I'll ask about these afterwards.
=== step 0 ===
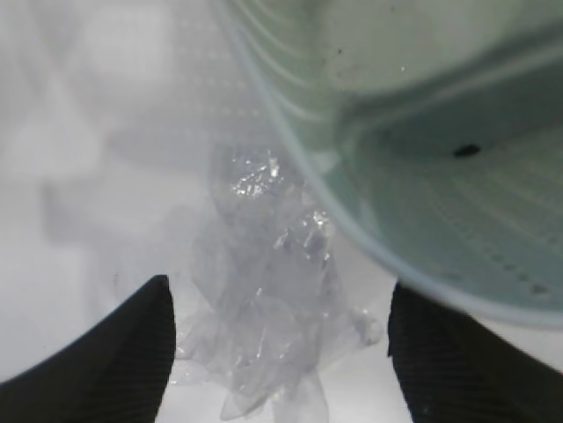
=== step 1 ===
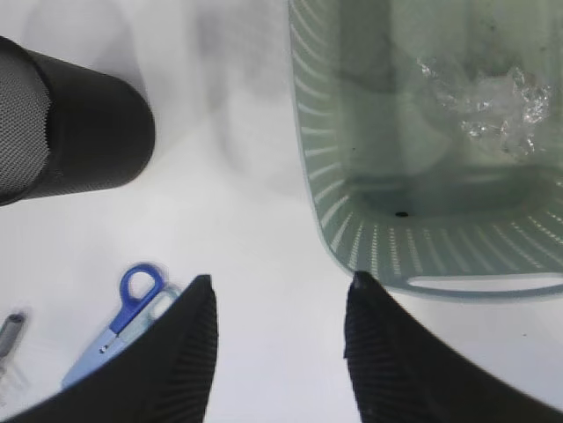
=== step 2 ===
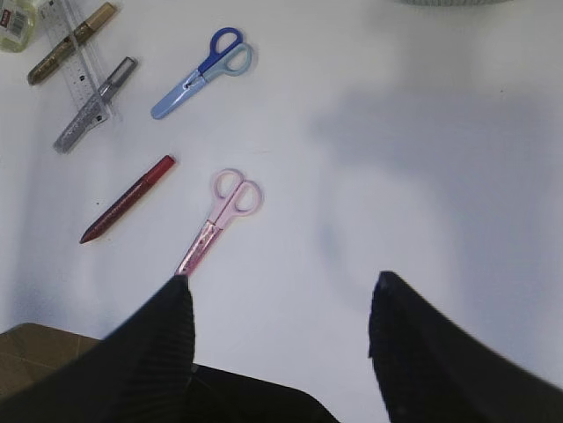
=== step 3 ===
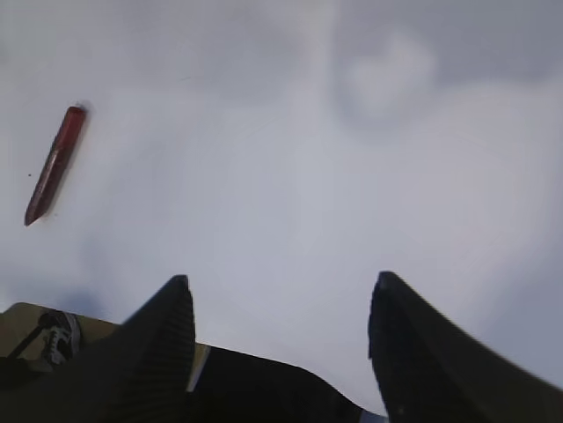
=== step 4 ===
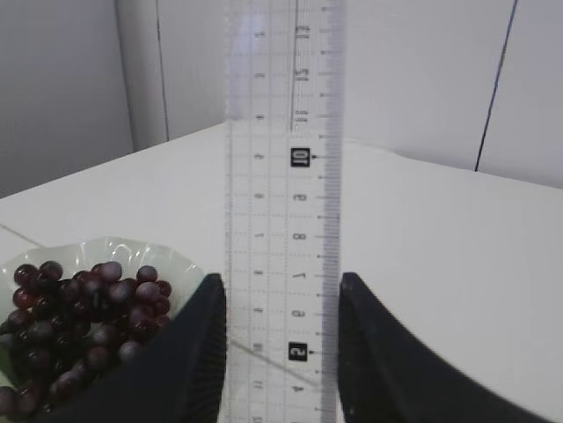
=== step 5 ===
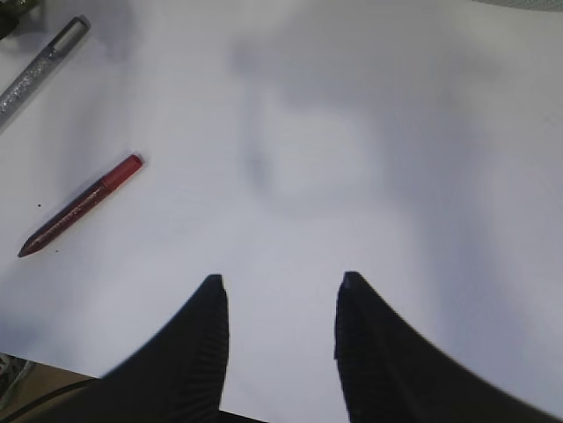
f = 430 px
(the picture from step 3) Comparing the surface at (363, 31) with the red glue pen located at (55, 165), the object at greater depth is the red glue pen located at (55, 165).
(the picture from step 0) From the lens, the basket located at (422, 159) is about 141 mm away.
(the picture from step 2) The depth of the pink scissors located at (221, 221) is 418 mm.
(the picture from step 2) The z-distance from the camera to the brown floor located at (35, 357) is 458 mm.
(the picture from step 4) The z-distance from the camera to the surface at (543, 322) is 426 mm.
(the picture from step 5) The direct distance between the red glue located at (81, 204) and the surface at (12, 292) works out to 111 mm.
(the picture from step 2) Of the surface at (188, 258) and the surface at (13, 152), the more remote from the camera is the surface at (13, 152).
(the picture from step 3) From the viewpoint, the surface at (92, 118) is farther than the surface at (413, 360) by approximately 244 mm.
